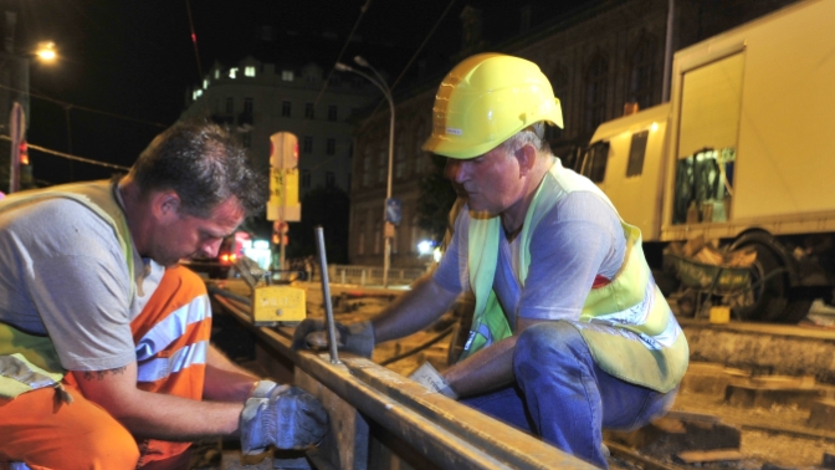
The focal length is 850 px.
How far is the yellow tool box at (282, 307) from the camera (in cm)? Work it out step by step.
Endpoints: (252, 305), (306, 305)
Physical size ≈ 36.7 cm
Size in the image = 306 - 252 = 54 px
Depth = focal length · physical size / size in the image = 850 · 36.7 / 54 = 577.7 cm
